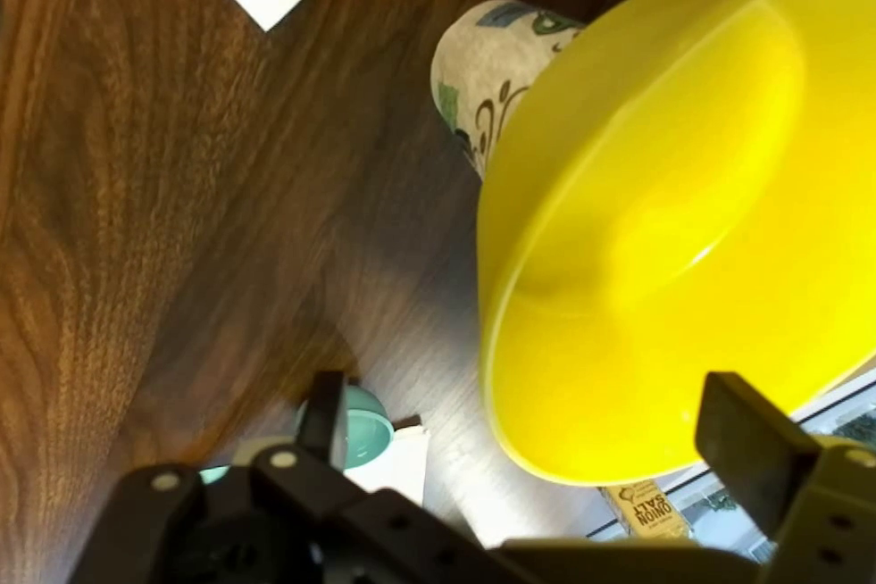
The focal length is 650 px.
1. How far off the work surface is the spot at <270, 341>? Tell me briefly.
It's 0.0cm up.
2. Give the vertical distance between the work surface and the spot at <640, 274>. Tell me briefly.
It's 11.8cm up.
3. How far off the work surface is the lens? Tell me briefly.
The camera is at 27.2cm.
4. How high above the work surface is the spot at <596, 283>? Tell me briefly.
Its height is 11.8cm.
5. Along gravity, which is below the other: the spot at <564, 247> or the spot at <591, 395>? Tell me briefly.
The spot at <564, 247> is lower.
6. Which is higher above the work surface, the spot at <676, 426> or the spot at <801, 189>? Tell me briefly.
It's the spot at <676, 426>.
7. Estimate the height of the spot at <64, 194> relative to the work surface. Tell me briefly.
Its height is 0.0cm.
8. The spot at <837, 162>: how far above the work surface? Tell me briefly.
It's 13.6cm up.
